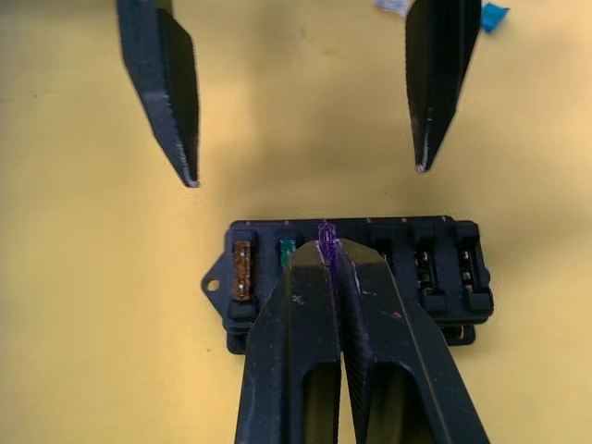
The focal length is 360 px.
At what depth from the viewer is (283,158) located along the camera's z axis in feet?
0.507

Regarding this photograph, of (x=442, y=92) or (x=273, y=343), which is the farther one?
(x=442, y=92)

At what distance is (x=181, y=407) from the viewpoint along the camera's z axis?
0.403ft

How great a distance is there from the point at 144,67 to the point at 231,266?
6.6 cm

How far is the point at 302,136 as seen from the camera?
158 millimetres

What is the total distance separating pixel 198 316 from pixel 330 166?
0.262 ft

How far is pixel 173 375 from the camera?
0.126m

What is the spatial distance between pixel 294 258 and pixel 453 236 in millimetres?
72

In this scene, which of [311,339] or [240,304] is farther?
[240,304]

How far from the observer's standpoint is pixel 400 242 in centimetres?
12.7

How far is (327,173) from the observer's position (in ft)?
0.500

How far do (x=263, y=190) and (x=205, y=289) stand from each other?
4.6 centimetres

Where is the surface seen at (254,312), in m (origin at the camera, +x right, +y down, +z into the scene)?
(-0.014, 0.031, 0.118)

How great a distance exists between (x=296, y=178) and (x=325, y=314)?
0.094 meters

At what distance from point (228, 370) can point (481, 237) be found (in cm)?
11.1

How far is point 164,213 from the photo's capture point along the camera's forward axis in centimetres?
14.4

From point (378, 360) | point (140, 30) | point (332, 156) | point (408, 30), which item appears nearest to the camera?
point (378, 360)

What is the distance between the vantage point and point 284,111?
0.529ft

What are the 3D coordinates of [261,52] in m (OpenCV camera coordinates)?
(-0.017, -0.078, 0.170)

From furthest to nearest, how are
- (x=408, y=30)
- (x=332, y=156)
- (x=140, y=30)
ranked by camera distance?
(x=332, y=156), (x=408, y=30), (x=140, y=30)

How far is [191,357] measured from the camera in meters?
0.128

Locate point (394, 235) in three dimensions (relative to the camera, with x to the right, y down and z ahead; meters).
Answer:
(0.034, 0.006, 0.127)

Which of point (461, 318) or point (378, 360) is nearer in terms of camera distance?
point (378, 360)
